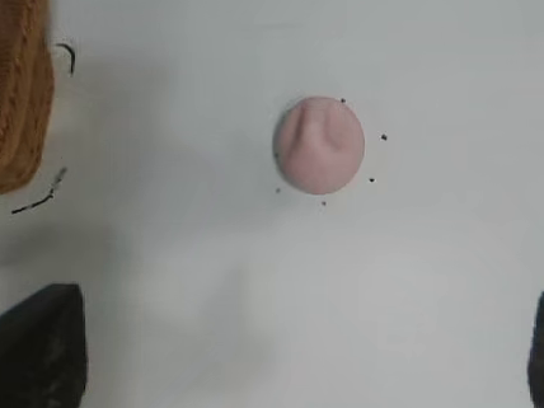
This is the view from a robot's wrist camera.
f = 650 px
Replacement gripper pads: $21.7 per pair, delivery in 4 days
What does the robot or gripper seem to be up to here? Possibly reaching for the round pink object
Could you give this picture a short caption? Round pink object on a white surface
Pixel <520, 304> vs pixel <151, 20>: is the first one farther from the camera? No.
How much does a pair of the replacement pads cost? $21.7
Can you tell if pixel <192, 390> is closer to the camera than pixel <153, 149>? Yes.
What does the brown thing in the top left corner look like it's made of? Woven wicker or something similar
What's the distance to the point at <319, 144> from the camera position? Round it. The depth is 42 cm.
